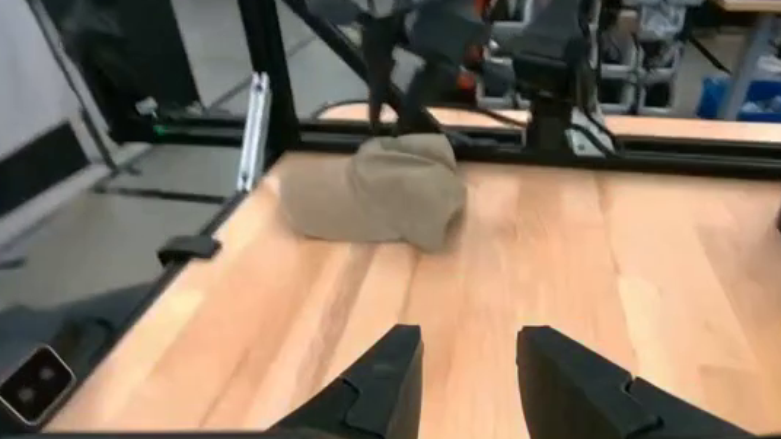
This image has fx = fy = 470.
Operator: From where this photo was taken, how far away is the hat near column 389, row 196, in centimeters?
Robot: Roughly 47.9 cm from the viewpoint.
